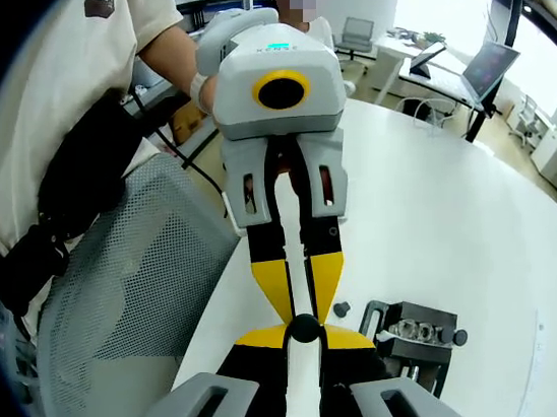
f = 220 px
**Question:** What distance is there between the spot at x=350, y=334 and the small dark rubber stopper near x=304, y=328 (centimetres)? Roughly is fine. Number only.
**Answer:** 3

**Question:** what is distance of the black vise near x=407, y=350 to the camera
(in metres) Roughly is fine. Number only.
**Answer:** 0.15

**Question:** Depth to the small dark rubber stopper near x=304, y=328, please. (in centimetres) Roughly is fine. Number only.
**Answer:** 11

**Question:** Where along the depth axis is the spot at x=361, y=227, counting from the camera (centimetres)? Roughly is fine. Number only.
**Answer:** 29

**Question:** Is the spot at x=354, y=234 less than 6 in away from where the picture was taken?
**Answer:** No.

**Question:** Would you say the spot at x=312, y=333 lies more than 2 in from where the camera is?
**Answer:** Yes.

